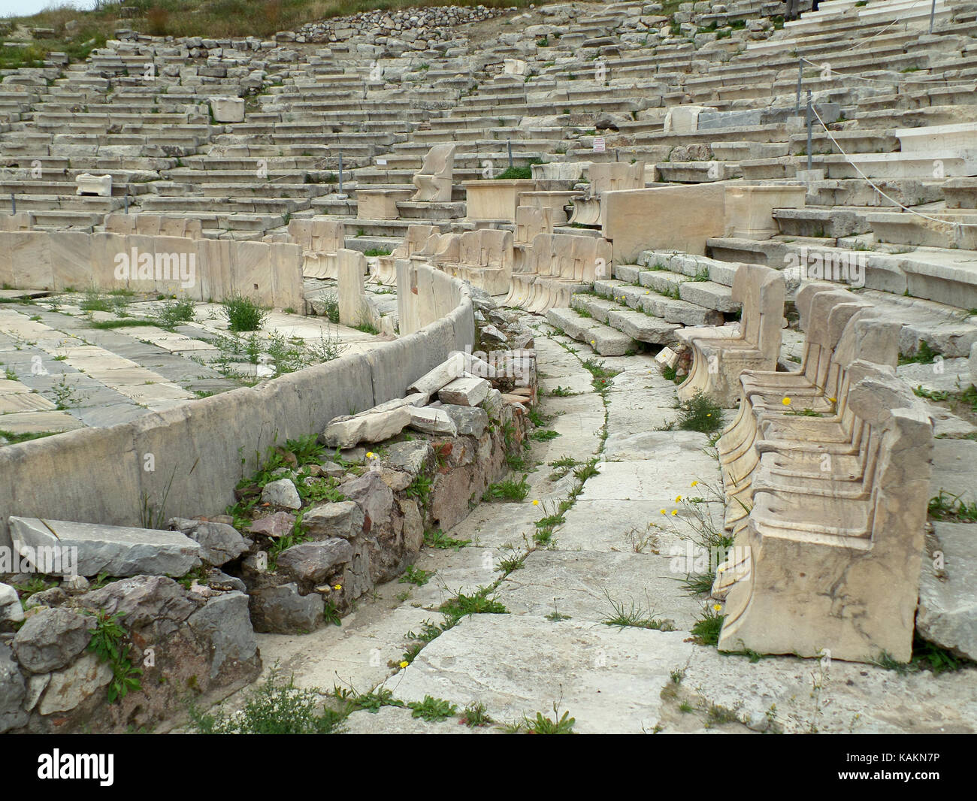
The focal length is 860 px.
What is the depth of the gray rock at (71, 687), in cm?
278.1
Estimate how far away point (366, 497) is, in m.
4.19
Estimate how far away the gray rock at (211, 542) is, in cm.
356.6
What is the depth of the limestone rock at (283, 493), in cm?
400.4
